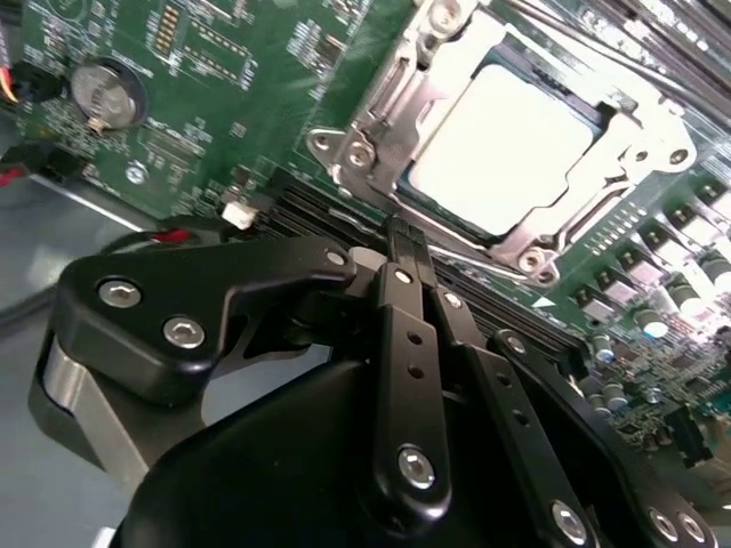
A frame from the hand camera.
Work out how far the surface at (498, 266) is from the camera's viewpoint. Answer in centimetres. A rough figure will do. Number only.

17

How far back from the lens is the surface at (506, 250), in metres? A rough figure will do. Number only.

0.15

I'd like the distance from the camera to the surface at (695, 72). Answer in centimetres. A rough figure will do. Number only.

12

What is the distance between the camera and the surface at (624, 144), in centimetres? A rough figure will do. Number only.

13

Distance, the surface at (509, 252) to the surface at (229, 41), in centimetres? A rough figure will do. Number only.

11

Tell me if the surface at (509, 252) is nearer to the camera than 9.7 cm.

no

